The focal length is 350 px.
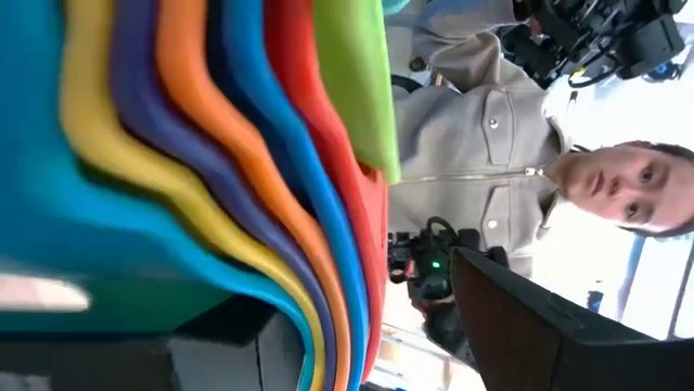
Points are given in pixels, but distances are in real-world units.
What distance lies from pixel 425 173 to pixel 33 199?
0.584 metres

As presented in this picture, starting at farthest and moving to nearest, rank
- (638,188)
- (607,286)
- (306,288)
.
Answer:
(607,286)
(638,188)
(306,288)

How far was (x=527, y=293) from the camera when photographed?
0.241 ft

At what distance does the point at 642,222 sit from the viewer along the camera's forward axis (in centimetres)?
56.9

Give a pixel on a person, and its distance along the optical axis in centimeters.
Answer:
(510, 163), 63.3 centimeters

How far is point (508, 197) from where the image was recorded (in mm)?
629

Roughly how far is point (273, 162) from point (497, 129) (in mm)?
612

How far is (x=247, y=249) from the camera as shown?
2.88 inches

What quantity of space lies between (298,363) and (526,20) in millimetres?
597

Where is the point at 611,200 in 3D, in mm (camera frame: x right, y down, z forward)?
(435, 1, 579)

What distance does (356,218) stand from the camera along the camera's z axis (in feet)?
0.278

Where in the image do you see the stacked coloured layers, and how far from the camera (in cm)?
[271,217], 7.5 cm

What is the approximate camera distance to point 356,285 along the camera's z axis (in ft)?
0.290

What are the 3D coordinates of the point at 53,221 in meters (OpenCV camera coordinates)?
(-0.052, 0.004, 0.061)

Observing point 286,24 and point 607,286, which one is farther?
point 607,286

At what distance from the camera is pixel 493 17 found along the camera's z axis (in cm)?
55.4

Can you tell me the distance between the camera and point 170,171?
0.062 m
